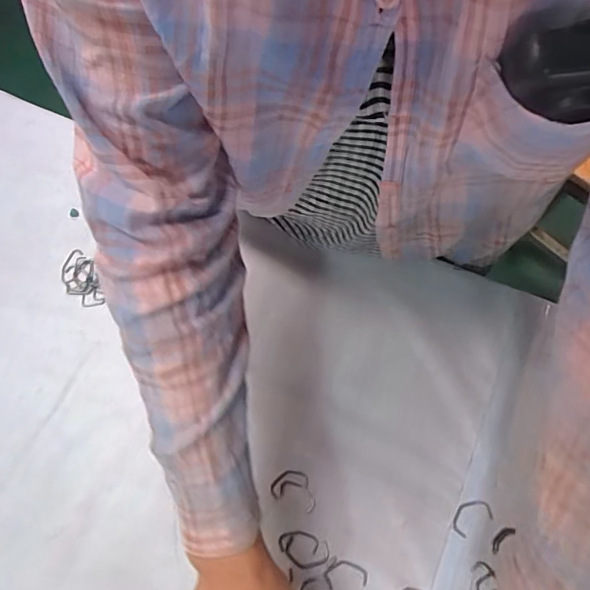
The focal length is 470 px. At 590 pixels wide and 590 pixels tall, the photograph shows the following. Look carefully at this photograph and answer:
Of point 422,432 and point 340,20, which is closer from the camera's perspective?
point 340,20

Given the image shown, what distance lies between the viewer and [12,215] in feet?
1.797

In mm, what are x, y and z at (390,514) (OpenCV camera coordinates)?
(78, 182, 437)

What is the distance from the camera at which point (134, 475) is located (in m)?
0.444

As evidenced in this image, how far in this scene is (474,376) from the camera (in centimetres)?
47.8

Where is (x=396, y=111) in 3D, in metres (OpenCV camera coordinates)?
(0.055, -0.103, 0.257)

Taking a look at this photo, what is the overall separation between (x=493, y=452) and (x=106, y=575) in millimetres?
348

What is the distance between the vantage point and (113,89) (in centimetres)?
21.9

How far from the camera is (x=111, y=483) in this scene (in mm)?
436

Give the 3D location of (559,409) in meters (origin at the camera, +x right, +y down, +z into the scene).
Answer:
(0.142, 0.059, 0.281)

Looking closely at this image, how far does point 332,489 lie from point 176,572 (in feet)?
0.486

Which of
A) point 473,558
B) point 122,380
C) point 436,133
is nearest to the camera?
point 436,133

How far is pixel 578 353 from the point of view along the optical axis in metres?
0.276

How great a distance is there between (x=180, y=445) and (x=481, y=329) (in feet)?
1.083

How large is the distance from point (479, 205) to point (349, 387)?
0.212 m

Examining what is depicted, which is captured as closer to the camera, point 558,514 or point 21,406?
point 558,514

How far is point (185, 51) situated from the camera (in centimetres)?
20.9

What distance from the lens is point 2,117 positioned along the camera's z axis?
0.608m

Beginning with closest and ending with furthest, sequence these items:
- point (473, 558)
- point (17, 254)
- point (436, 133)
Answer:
point (436, 133) < point (473, 558) < point (17, 254)

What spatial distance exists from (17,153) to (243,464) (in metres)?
0.532

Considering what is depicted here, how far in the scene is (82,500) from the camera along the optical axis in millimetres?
430

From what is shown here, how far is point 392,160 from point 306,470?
0.289 meters

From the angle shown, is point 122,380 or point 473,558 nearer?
point 473,558
